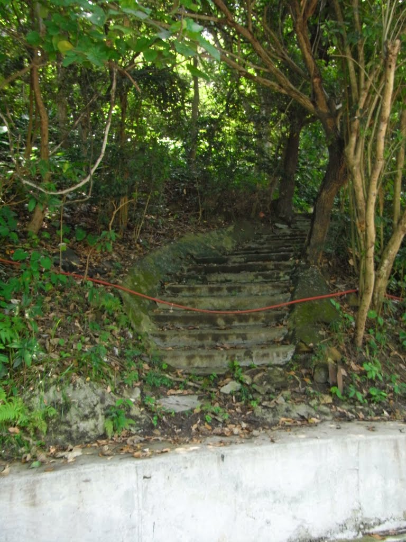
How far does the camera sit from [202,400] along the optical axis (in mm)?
4973

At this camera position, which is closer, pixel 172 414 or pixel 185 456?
pixel 185 456

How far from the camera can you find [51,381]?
433cm

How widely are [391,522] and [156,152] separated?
5.60 m

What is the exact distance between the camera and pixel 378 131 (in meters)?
4.90

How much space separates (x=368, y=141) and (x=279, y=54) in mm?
1897

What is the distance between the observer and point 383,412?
5.00 m

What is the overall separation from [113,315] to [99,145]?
8.37 feet

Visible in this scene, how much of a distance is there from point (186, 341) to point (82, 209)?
3.23 metres

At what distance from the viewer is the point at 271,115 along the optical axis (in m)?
9.52

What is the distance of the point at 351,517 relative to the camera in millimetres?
4180

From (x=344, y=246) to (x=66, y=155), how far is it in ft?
14.3

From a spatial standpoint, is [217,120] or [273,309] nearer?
[273,309]

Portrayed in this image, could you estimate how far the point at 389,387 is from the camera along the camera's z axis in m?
5.26

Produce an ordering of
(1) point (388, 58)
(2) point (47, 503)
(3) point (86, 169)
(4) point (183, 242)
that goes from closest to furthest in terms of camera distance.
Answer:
(2) point (47, 503), (1) point (388, 58), (3) point (86, 169), (4) point (183, 242)

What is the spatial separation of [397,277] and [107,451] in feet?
17.0

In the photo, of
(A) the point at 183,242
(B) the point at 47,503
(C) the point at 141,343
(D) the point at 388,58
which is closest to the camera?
(B) the point at 47,503

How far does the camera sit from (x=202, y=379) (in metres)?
5.31

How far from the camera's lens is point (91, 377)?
455 cm

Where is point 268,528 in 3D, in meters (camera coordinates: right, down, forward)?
(0.55, 2.14, 3.95)

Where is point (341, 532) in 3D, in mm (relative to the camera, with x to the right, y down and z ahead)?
(1198, 2257, 4109)

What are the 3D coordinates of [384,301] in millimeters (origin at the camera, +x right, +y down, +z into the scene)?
(2324, 396, 6090)

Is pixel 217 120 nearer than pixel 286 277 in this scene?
No
